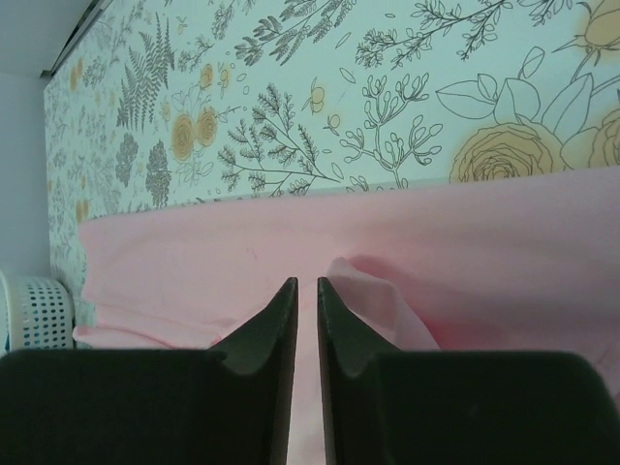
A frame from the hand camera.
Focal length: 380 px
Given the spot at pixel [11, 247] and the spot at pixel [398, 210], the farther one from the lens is the spot at pixel [11, 247].
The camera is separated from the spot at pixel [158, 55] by 34.8 centimetres.
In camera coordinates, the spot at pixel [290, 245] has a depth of 22.5 centimetres.
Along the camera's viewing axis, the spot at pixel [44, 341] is 58.2 centimetres out.
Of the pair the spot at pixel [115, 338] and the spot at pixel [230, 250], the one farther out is the spot at pixel [115, 338].
